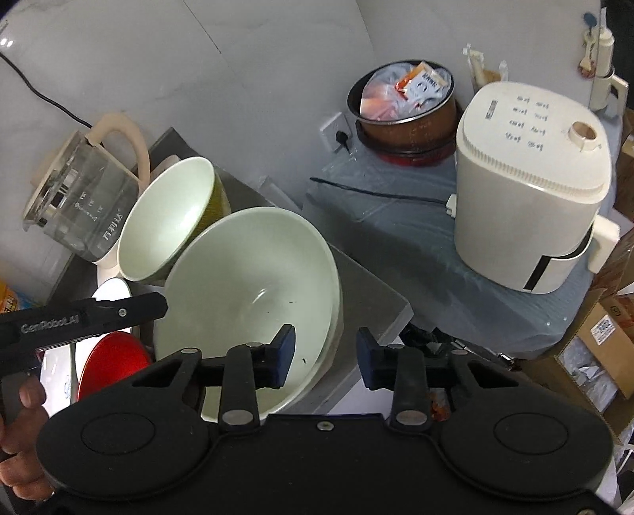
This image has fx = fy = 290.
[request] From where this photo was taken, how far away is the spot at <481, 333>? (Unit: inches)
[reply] 17.9 inches
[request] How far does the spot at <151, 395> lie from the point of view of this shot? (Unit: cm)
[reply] 5.7 centimetres
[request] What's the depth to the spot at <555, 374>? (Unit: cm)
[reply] 39.1 centimetres
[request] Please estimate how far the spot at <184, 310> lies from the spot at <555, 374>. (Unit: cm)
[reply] 59.0 centimetres
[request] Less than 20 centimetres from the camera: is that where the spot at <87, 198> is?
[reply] no
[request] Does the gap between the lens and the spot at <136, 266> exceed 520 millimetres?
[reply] no
